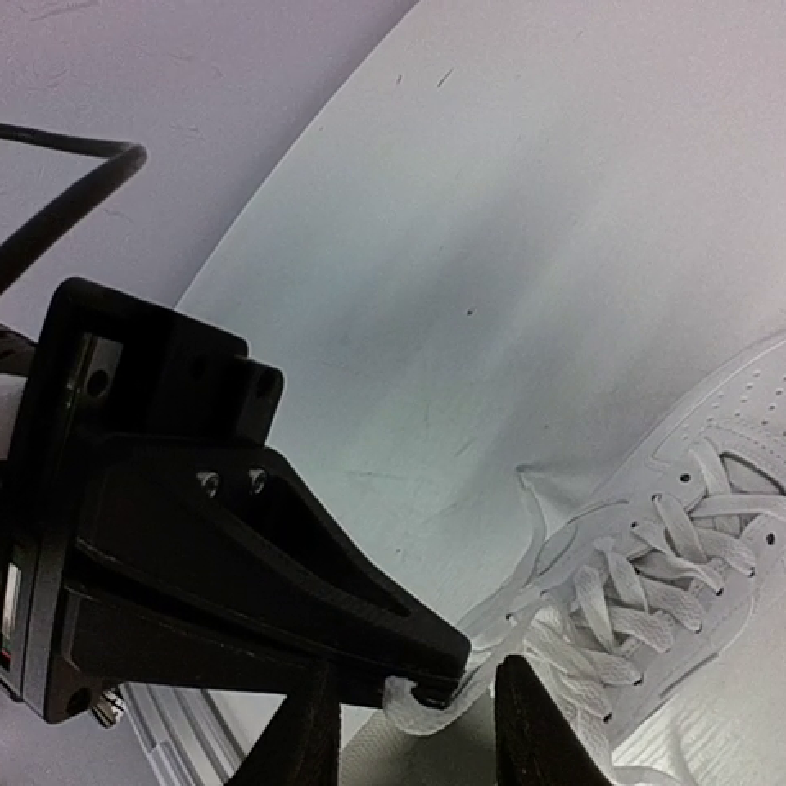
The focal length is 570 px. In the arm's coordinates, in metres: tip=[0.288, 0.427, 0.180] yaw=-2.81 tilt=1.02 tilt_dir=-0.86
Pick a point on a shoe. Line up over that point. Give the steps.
Shoe: at (749, 478)
Where the gripper would land: (455, 674)
Error right in the image ≈ 0.065 m
Error up in the image ≈ 0.053 m
Image right, in the arm's axes = (cos(yaw), sin(yaw)) = (cos(-2.81), sin(-2.81)) = (-0.946, -0.326)
Image up, in the arm's axes = (-sin(yaw), cos(yaw)) = (0.326, -0.946)
Move = error right · image right + error up · image up = 0.065 · (-0.946, -0.326) + 0.053 · (0.326, -0.946) = (-0.044, -0.071) m
New position = tip + move = (0.288, 0.427) + (-0.044, -0.071) = (0.244, 0.356) m
Distance to move = √((-0.044)² + (-0.071)²) = 0.084 m
Lined up already (within 0.02 m)? 0.084 ≥ 0.02, so no
